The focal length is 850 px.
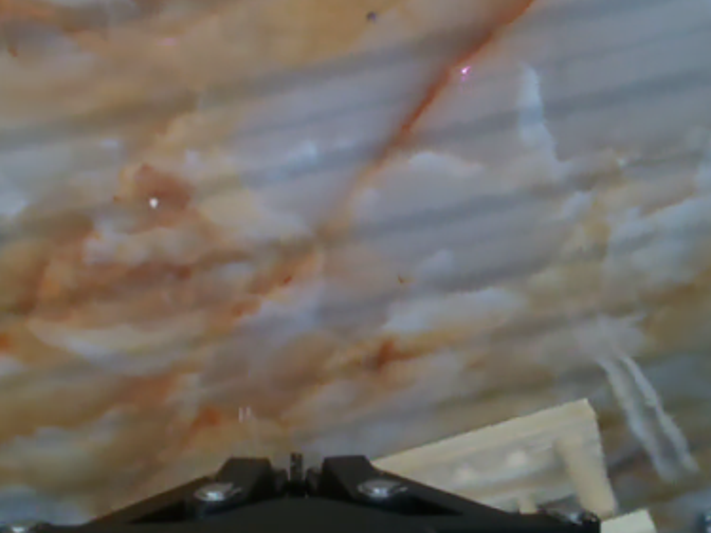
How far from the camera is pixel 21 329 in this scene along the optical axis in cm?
37.7

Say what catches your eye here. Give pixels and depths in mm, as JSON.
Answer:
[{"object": "tube", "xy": [630, 404], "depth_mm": 470}]

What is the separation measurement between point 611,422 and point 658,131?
0.180 meters

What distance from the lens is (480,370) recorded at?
0.438 meters

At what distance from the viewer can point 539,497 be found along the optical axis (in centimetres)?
48.5

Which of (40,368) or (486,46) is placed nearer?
(486,46)

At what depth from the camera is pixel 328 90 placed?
0.328 meters

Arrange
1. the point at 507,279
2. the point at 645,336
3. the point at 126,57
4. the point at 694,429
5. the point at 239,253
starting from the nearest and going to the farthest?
the point at 126,57 < the point at 239,253 < the point at 507,279 < the point at 645,336 < the point at 694,429

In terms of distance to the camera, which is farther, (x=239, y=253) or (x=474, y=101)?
(x=239, y=253)

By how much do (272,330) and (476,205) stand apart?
0.364ft

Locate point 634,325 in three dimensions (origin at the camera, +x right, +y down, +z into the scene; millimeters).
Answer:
(138, 29, 434)

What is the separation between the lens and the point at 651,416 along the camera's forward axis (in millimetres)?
478

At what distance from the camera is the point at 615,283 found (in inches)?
16.33

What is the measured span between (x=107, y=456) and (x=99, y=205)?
0.499ft

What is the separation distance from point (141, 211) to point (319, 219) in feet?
0.245

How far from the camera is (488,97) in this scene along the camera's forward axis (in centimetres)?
34.2

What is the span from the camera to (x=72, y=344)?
0.387 metres

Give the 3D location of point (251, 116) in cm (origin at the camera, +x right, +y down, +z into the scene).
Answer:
(-4.1, -5.8, 33.0)
